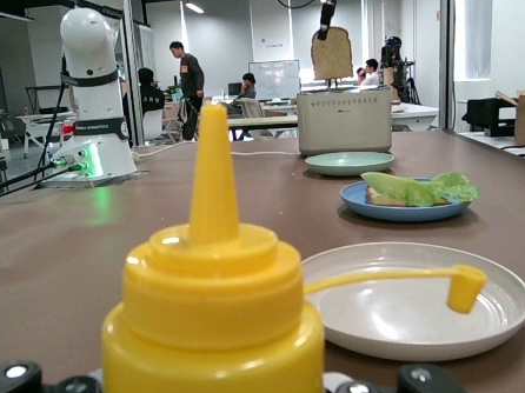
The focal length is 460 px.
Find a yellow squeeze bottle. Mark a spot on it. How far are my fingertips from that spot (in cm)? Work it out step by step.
Where the fingertips would meet: pixel (227, 348), depth ≈ 16.4 cm
Yellow squeeze bottle: pixel (213, 335), depth ≈ 8.9 cm
Ahead = object depth - fingertip depth = 8.9 - 16.4 = -7.5 cm
Right of the fingertips ≈ 0.2 cm
Down from the fingertips ≈ -3.0 cm
Total distance = sqrt(ahead^2 + right^2 + down^2) = sqrt((-7.5)^2 + 0.2^2 + (-3.0)^2) = 8.1 cm
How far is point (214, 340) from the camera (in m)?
0.089
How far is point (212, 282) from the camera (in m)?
0.088
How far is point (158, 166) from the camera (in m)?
1.264
